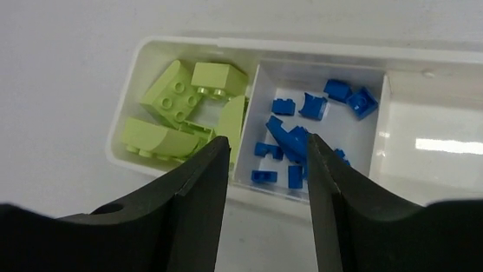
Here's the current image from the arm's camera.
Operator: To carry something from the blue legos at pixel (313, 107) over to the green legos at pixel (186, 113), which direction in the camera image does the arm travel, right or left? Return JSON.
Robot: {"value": "left"}
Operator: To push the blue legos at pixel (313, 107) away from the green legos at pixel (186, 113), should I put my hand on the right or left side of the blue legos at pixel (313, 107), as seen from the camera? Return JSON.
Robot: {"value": "left"}
